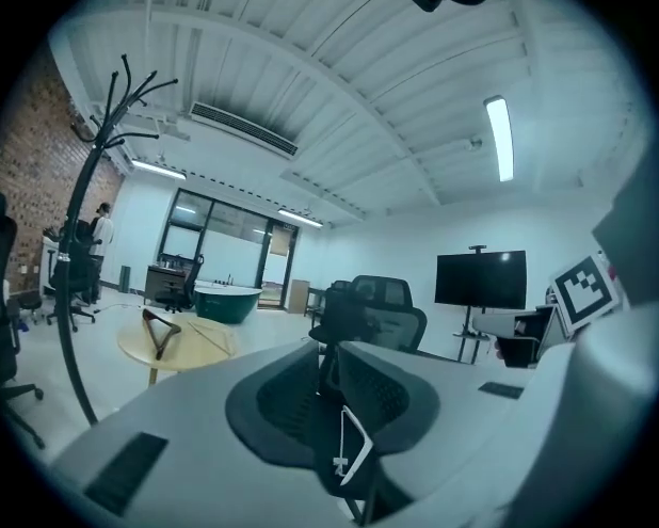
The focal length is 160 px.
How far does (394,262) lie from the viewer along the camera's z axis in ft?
14.987

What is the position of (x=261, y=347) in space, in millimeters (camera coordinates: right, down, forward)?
(-1295, 1606, 2810)

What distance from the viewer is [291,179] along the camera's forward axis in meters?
3.867

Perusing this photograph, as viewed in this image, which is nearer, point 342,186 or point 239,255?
point 342,186

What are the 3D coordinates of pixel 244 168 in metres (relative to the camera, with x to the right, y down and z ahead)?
(-2.345, -2.646, 3.791)

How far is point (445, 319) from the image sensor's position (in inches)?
125.32

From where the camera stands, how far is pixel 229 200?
539.2 centimetres

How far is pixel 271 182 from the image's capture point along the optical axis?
14.740 feet

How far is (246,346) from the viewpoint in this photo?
106.55 inches

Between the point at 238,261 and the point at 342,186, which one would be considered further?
the point at 238,261

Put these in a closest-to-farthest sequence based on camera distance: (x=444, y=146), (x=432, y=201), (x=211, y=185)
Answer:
(x=444, y=146), (x=432, y=201), (x=211, y=185)

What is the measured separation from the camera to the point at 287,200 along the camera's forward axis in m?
5.550

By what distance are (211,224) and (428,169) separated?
6825 mm

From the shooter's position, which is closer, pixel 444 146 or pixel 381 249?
pixel 444 146

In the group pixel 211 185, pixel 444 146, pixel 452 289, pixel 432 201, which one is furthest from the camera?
pixel 211 185

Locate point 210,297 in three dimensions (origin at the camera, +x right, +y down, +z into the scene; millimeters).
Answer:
(-2922, 831, 3455)

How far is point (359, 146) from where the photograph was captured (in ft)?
8.881

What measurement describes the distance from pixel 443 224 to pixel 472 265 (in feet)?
5.267

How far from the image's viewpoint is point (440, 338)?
3.153 meters

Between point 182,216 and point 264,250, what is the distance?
3362 millimetres

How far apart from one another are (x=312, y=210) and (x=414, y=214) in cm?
369.5

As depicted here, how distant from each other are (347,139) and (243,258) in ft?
17.532

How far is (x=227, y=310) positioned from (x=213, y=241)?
3.061 meters
